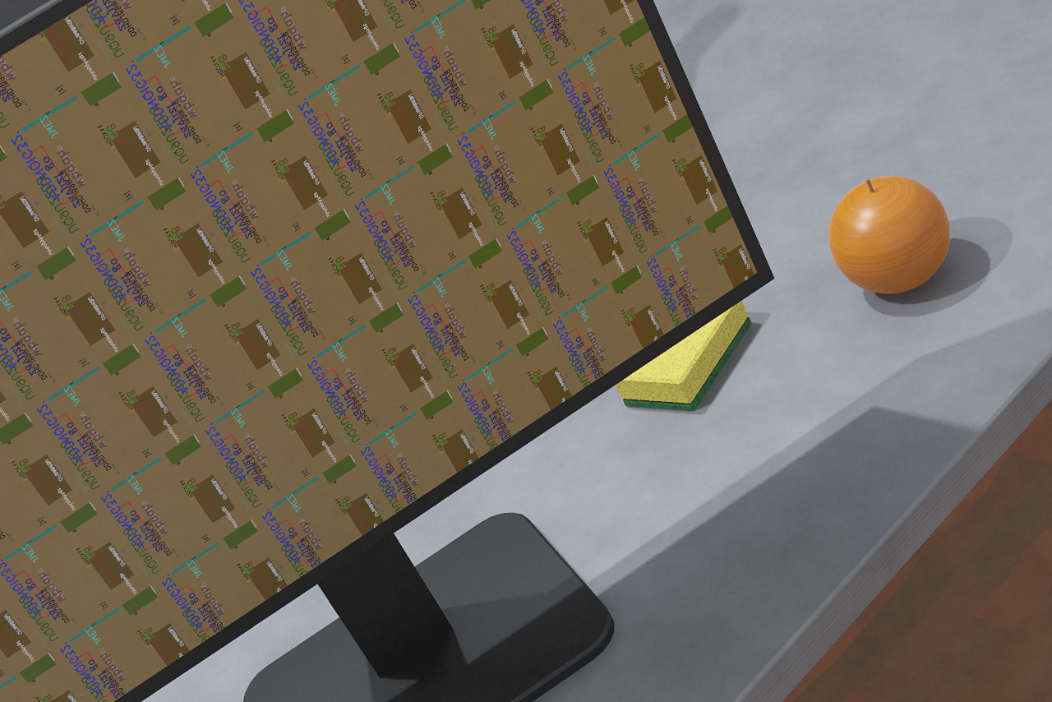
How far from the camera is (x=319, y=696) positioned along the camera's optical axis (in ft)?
4.233

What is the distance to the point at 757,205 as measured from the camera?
5.044ft

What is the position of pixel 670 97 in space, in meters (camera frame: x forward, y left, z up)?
(1.189, -0.084, 0.147)

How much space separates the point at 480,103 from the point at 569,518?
0.323 m

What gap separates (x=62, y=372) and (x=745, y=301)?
0.534m

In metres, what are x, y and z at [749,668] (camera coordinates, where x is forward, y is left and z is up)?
(1.168, -0.128, -0.181)

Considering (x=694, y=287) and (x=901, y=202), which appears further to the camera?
(x=901, y=202)

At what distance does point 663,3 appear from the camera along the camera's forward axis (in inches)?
73.18

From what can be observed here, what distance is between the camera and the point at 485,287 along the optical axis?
1.188m

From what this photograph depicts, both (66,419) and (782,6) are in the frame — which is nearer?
(66,419)

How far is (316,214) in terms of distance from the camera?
1127 mm

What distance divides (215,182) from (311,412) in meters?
0.154

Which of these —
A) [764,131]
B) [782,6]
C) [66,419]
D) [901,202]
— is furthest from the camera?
[782,6]

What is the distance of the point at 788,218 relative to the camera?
150.6 centimetres

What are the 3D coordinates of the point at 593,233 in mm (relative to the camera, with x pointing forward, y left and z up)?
(1204, -40, 69)

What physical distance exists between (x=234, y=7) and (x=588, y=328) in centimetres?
30.0

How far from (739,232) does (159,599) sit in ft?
1.341

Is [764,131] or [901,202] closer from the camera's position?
[901,202]

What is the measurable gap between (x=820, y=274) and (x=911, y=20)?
1.056 feet

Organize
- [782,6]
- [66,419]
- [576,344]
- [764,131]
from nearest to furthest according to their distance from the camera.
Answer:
1. [66,419]
2. [576,344]
3. [764,131]
4. [782,6]

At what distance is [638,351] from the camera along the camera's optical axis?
1.250m

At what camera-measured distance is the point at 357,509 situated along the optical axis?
1.213 meters

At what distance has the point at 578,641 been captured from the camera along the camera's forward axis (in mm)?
1230
